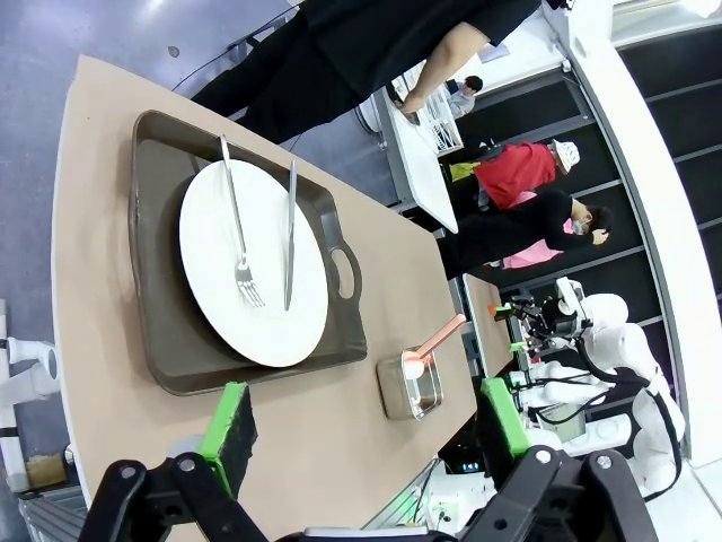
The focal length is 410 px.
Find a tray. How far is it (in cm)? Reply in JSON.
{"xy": [188, 358], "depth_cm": 36.6}
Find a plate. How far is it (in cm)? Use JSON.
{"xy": [274, 338], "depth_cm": 46.4}
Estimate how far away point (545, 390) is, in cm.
200.0
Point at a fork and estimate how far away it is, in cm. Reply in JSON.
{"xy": [244, 279], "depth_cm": 44.8}
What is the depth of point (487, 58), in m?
4.08
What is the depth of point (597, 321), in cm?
82.0
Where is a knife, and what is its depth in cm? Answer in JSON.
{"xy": [291, 189], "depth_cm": 56.0}
